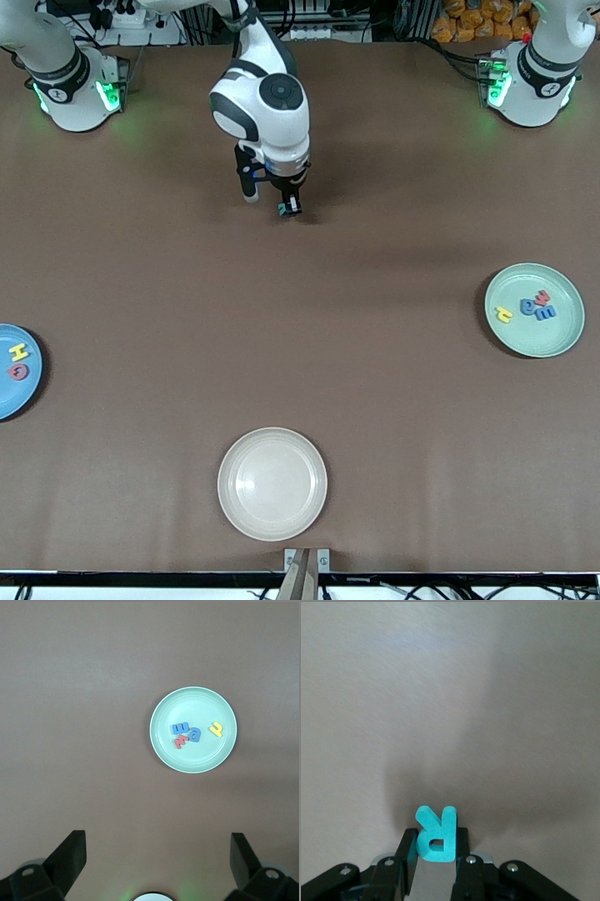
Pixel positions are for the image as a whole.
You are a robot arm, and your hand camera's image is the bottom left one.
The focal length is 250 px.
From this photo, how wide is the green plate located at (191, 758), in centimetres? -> 20.0 cm
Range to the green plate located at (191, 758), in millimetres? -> 594 mm
